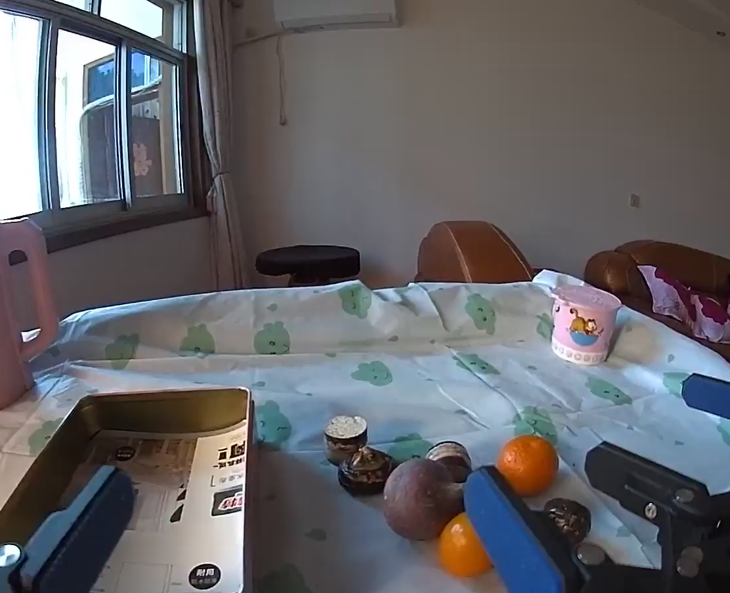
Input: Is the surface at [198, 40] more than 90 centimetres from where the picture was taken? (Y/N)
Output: Y.
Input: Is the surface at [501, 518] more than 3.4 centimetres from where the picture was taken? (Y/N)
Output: Y.
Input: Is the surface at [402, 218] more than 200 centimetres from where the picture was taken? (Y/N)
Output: Y.
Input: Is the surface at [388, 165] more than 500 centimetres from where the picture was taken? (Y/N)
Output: N.
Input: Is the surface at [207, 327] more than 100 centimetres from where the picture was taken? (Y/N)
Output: N.
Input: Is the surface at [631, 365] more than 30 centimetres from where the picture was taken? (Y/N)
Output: Y.
